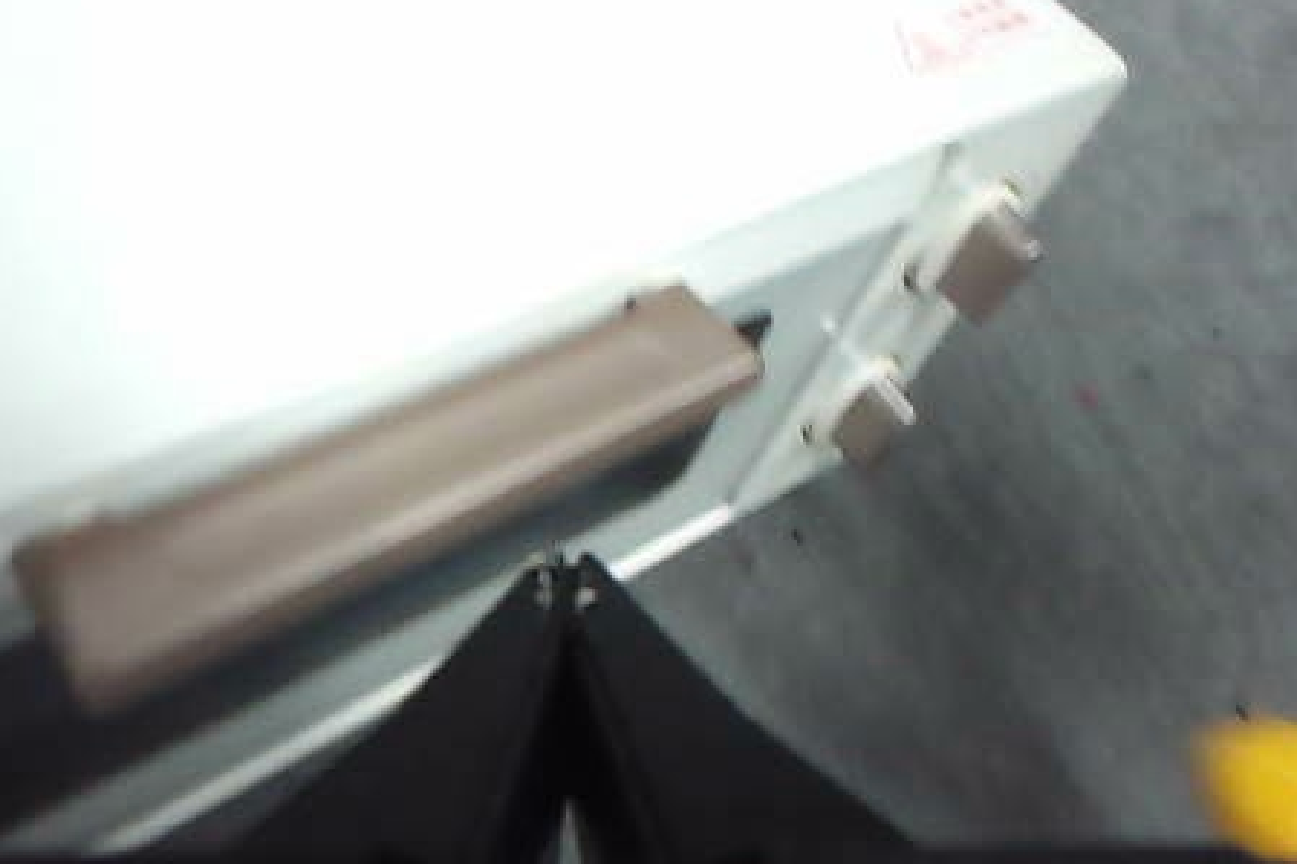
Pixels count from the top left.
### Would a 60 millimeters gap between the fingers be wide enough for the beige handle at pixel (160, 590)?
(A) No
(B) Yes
(B)

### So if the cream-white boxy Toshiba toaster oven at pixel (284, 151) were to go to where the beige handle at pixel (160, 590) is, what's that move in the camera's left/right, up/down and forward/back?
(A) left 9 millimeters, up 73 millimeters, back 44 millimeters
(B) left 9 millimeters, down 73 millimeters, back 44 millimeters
(B)

